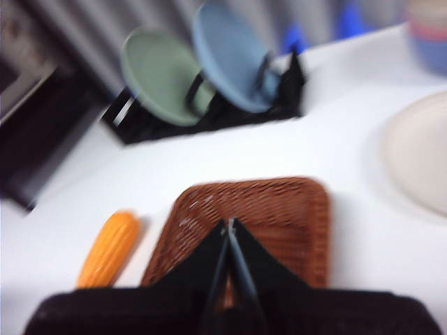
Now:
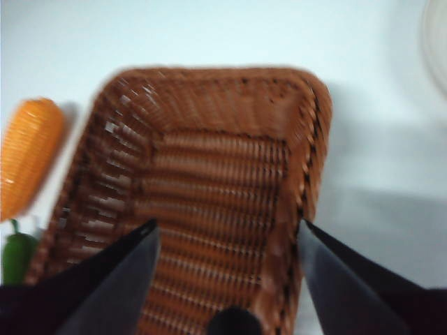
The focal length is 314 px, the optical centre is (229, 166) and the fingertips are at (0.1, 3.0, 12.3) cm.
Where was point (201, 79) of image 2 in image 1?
[245, 187]
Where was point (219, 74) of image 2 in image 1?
[257, 182]
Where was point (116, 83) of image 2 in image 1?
[189, 193]
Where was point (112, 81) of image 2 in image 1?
[187, 191]
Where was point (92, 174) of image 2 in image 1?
[170, 255]
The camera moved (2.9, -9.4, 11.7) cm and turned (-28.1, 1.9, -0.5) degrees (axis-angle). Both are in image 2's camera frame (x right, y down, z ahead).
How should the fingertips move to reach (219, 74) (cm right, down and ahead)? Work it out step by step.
Match in image 1: (257, 182)
Lens distortion: small
Without the rotation = (257, 182) rotated by (28.1, -1.9, 0.5) degrees = (249, 19)
Parallax in y = 19 - 74 = -55 px
Pixels from centre = 19 - 166 = -147 px
Depth = (focal length * move down - pixels from centre * move ahead) / parallax = (314 * (-9.4) - (-147) * 11.7) / (-55) = (-2951.6 - (-1719.9)) / (-55) = -1231.7 / (-55) = 22.4 cm
Right of the camera = (x - centre x) * depth / focal length = (219 - 229) * 22.4 / 314 = -0.7 cm
Down from the camera = (y - centre y) * depth / focal length = (74 - 166) * 22.4 / 314 = -6.6 cm
Offset = (right, down, depth) - fingertips = (-0.7, -6.6, 22.4) - (0.1, 3.0, 12.3) = (-0.8, -9.6, 10.1) cm
Between the fingers? no
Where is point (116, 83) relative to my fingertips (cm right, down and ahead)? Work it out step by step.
Match in image 1: (189, 193)
Lens distortion: small
Without the rotation = (189, 193) rotated by (28.1, -1.9, 0.5) degrees = (175, 31)
Parallax in x = 175 - 116 = 59 px
Pixels from centre = 175 - 229 = -54 px
Depth = (focal length * move right - pixels from centre * move ahead) / parallax = (314 * 2.9 - (-54) * 11.7) / 59 = (910.6 - (-631.8)) / 59 = 1542.4 / 59 = 26.1 cm
Right of the camera = (x - centre x) * depth / focal length = (116 - 229) * 26.1 / 314 = -9.4 cm
Down from the camera = (y - centre y) * depth / focal length = (83 - 166) * 26.1 / 314 = -6.9 cm
Offset = (right, down, depth) - fingertips = (-9.4, -6.9, 26.1) - (0.1, 3.0, 12.3) = (-9.5, -9.9, 13.8) cm
Between the fingers? no
